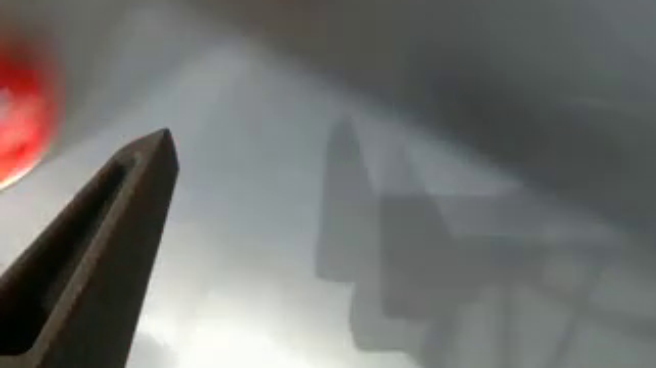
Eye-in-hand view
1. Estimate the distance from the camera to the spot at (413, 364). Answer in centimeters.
24.5
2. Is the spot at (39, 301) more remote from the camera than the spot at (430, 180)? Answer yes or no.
No
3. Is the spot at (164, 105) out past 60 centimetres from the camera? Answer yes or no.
No
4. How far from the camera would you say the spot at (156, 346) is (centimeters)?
25.5
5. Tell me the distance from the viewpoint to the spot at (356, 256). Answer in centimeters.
25.6
